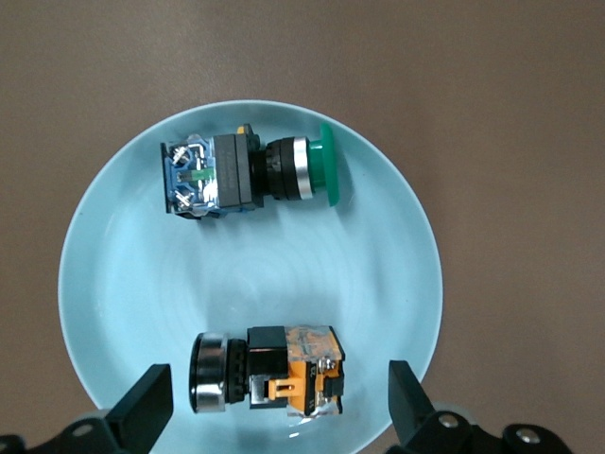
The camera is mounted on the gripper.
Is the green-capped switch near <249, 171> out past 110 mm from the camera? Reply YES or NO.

YES

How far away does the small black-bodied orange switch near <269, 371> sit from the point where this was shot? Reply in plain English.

It's 157 mm away.

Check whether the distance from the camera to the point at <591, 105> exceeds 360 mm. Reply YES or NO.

NO

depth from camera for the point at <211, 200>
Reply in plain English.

It's roughly 163 mm from the lens.

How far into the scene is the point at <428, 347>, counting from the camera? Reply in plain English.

Depth: 173 mm.

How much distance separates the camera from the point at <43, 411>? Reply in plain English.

The camera is 199 mm from the point at <43, 411>.

